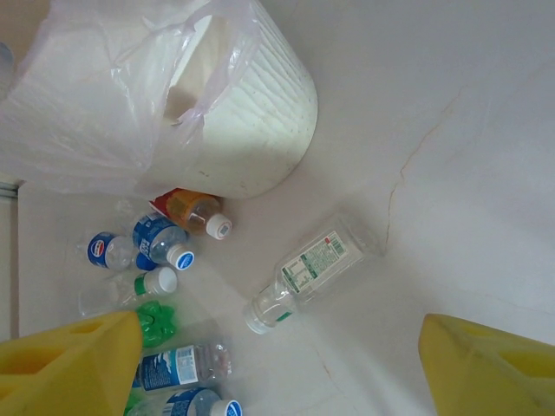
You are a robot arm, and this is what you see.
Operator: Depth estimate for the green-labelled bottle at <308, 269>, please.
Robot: 0.334m
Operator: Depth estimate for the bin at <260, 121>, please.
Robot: 0.333m
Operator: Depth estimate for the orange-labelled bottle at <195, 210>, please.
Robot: 0.445m
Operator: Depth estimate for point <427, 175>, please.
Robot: 0.350m
